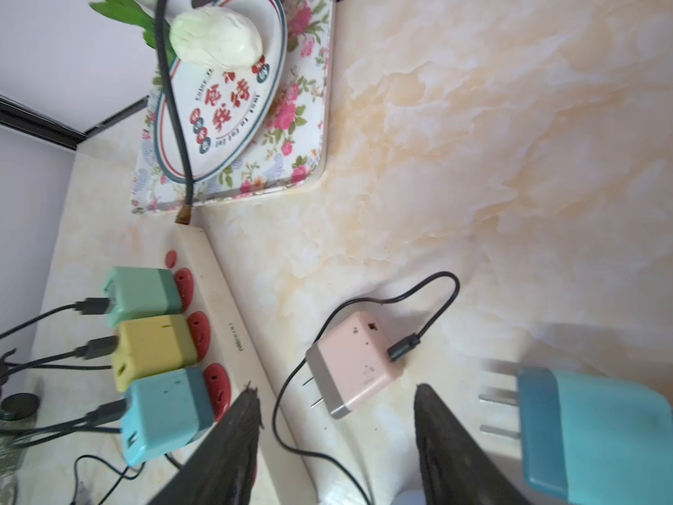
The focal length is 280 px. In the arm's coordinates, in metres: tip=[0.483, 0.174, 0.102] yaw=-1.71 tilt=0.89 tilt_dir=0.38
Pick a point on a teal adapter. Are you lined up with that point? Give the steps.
Teal adapter: pixel (598, 436)
Going straight down, the gripper lands at: (416, 372)
Gap right in the picture ≈ 0.075 m
Gap up in the picture ≈ -0.013 m
Picture right, in the arm's axes = (cos(yaw), sin(yaw)) = (cos(-1.71), sin(-1.71)) = (-0.139, -0.990)
Picture up, in the arm's axes = (-sin(yaw), cos(yaw)) = (0.990, -0.139)
Move = gap right × picture right + gap up × picture up = 0.075 × (-0.139, -0.990) + (-0.013) × (0.990, -0.139) = (-0.023, -0.072) m
Goal = tip + move = (0.483, 0.174) + (-0.023, -0.072) = (0.460, 0.102) m
Distance to move = √((-0.023)² + (-0.072)²) = 0.076 m
Lined up (within 0.02 m)? 0.076 ≥ 0.02, so no
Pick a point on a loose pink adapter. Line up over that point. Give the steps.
Loose pink adapter: pixel (353, 362)
Going straight down, the gripper lands at: (416, 372)
Gap right in the picture ≈ -0.027 m
Gap up in the picture ≈ 0.006 m
Picture right, in the arm's axes = (cos(yaw), sin(yaw)) = (cos(-1.71), sin(-1.71)) = (-0.139, -0.990)
Picture up, in the arm's axes = (-sin(yaw), cos(yaw)) = (0.990, -0.139)
Move = gap right × picture right + gap up × picture up = -0.027 × (-0.139, -0.990) + 0.006 × (0.990, -0.139) = (0.010, 0.026) m
Goal = tip + move = (0.483, 0.174) + (0.010, 0.026) = (0.493, 0.200) m
Distance to move = √(0.010² + 0.026²) = 0.028 m
Already lined up (within 0.02 m)? 0.028 ≥ 0.02, so no
